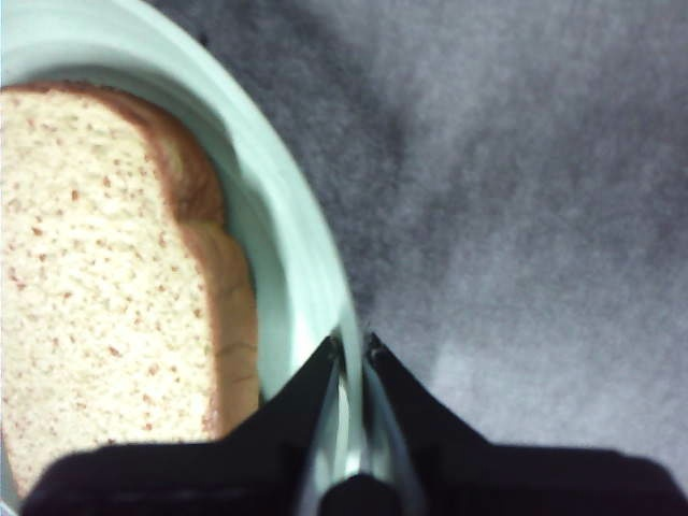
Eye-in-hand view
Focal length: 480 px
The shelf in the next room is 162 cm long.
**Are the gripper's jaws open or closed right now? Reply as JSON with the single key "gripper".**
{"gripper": "closed"}

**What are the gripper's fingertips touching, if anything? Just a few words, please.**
The rim of a pale green dish

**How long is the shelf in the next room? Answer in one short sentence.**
The shelf in the next room is 162 cm long.

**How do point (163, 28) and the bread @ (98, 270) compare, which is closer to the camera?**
It looks like point (163, 28) is nearer.

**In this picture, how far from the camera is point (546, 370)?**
Somewhere near 13.2 cm.

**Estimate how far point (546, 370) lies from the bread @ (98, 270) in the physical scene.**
Straight line: 12.8 cm.

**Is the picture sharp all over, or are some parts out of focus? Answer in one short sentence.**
The picture is somewhat soft, and the gripper at the bottom is blurry.

